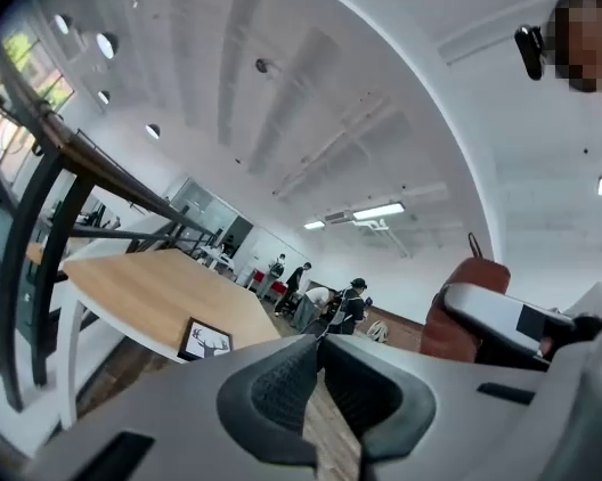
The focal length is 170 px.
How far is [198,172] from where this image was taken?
6036 millimetres

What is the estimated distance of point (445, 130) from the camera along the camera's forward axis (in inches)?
30.64

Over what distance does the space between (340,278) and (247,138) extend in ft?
17.240

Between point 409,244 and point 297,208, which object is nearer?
point 409,244

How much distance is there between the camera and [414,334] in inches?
107.03

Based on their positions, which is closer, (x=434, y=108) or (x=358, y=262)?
(x=434, y=108)

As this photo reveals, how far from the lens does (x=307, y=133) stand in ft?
11.113

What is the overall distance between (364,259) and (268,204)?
4313mm

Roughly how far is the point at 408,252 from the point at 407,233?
1.579ft

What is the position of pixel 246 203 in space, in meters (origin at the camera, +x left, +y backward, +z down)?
(2.154, -6.788, -1.476)

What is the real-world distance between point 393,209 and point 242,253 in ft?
19.231

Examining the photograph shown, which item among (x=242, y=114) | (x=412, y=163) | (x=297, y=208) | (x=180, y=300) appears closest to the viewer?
(x=180, y=300)

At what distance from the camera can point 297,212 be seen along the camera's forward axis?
7.346 metres

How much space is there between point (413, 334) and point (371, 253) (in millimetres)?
2750

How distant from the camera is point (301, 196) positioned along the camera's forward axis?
5.951 metres

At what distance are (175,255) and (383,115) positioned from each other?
118.86 inches

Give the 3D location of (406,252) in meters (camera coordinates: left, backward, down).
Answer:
(-2.513, -3.672, 0.262)

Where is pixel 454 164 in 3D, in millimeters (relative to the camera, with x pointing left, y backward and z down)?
(-1068, -910, -571)

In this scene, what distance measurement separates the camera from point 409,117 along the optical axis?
87.4cm

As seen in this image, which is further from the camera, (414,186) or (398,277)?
(398,277)

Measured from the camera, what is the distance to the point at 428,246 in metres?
3.527

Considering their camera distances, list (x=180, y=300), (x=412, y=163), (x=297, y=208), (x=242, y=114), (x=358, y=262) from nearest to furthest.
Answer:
(x=180, y=300) → (x=412, y=163) → (x=242, y=114) → (x=358, y=262) → (x=297, y=208)

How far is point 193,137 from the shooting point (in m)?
5.679
